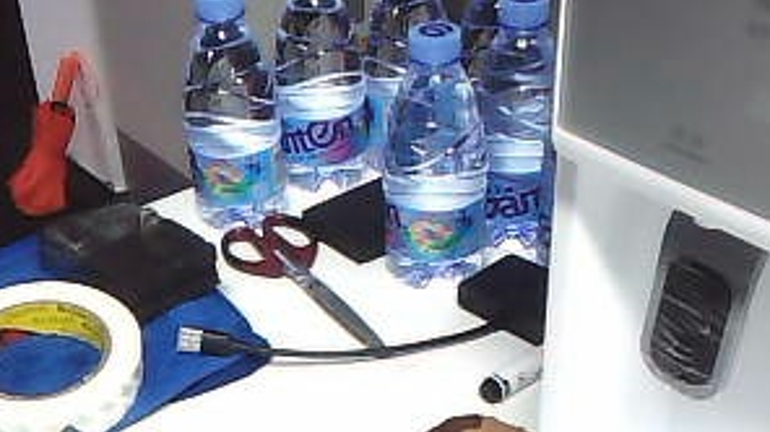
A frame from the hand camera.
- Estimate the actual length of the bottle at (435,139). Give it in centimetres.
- I'd put the bottle at (435,139) at 16.0 centimetres.
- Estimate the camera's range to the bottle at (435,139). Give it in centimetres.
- Its depth is about 72.5 centimetres.
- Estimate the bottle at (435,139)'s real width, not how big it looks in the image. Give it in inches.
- About 2.4 inches, judging by the image.
